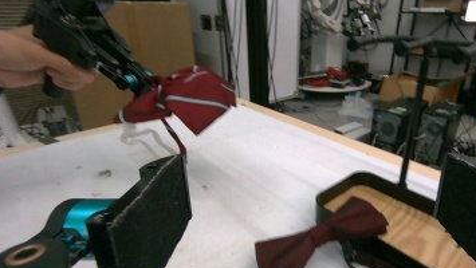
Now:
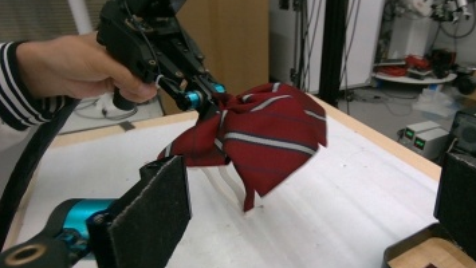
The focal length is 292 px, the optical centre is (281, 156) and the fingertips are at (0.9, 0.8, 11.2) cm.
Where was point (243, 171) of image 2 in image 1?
[183, 118]
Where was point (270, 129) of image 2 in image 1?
[196, 92]
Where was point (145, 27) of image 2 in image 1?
[79, 24]
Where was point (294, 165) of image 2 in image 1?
[216, 115]
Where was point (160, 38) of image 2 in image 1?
[92, 33]
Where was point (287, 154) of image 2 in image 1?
[210, 108]
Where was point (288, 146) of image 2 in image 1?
[210, 103]
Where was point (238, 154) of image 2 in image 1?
[177, 108]
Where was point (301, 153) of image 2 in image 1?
[219, 108]
